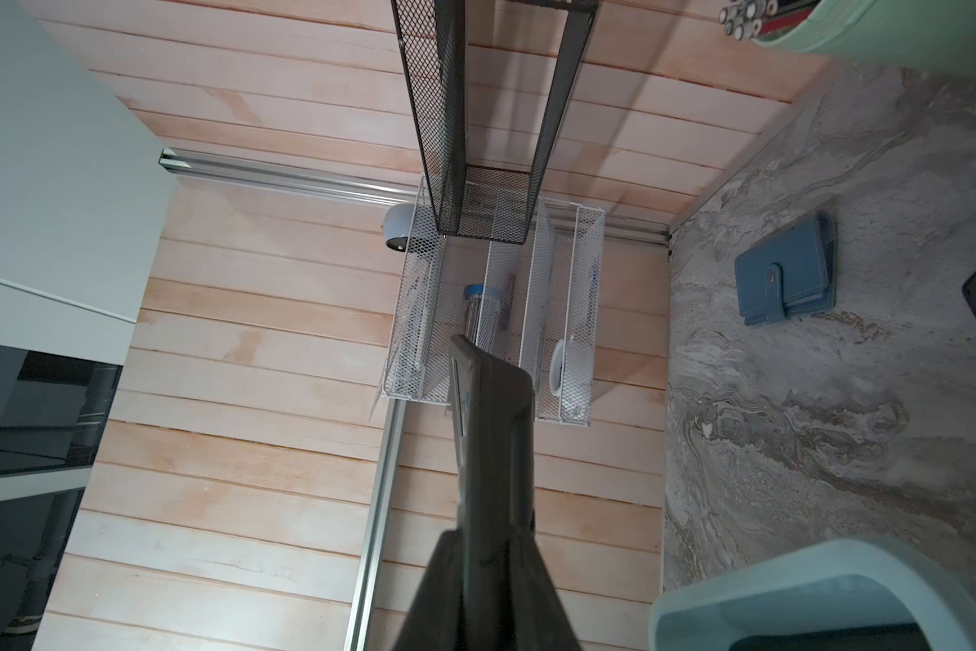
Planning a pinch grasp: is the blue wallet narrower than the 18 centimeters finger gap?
Yep.
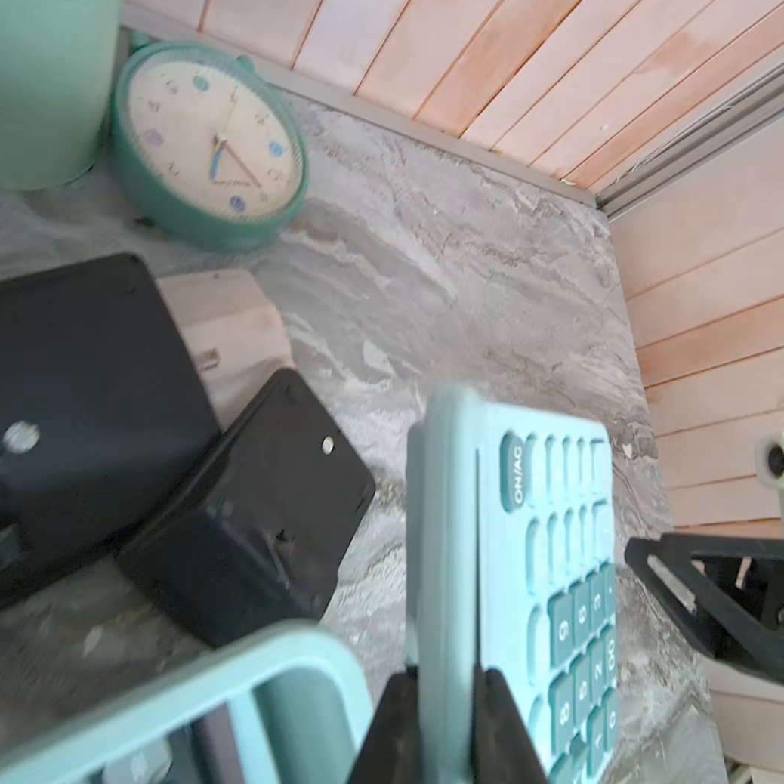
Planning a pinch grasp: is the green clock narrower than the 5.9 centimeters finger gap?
Nope.
